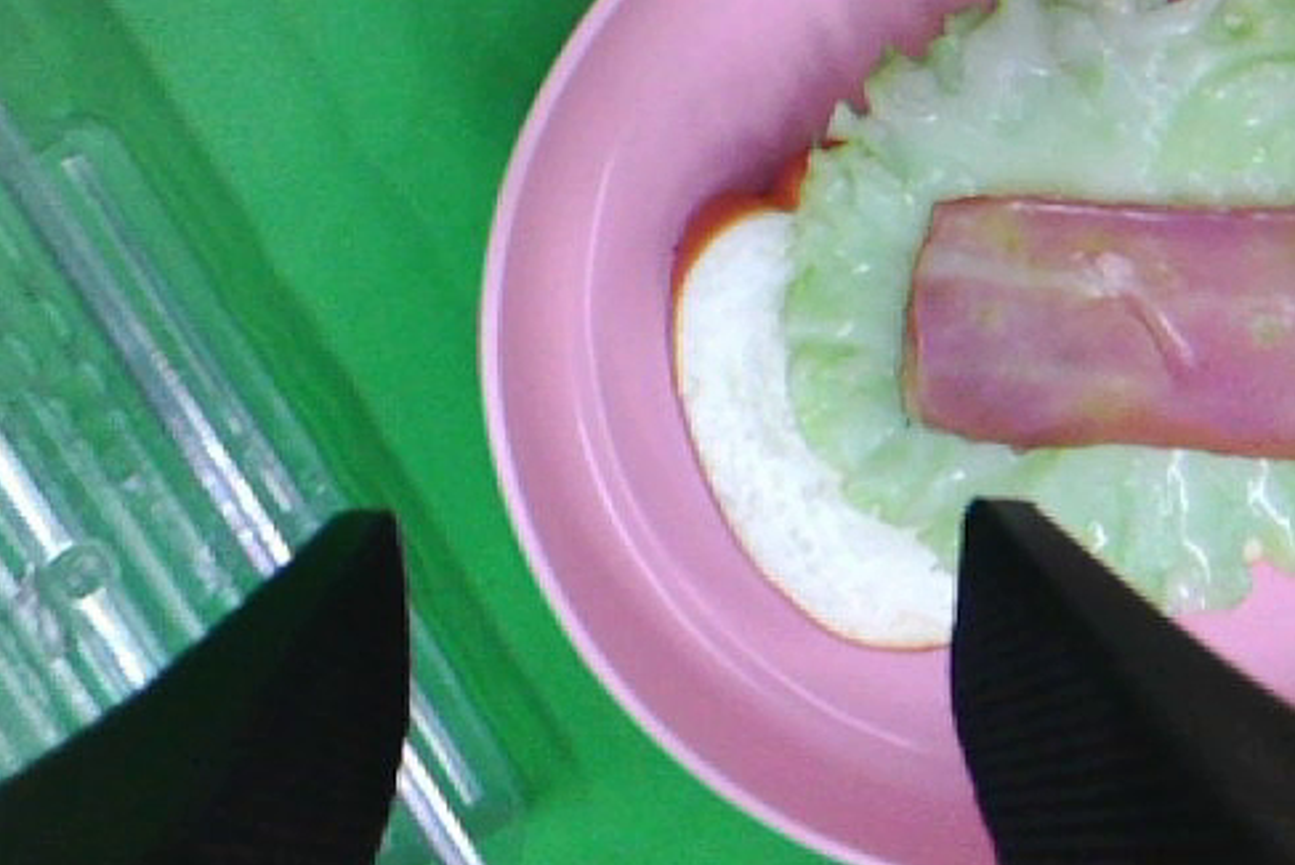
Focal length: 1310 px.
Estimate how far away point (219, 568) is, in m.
0.28
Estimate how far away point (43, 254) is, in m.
0.27
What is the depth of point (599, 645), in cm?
24.6
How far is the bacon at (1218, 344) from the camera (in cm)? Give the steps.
True size ≈ 4.2 cm
Endpoints: (1214, 452), (1224, 212)
Apparent size = √((1224 - 1214)² + (452 - 212)²) = 240 px
Depth = focal length × true size / apparent size = 1310 × 4.2 / 240 = 22.9 cm
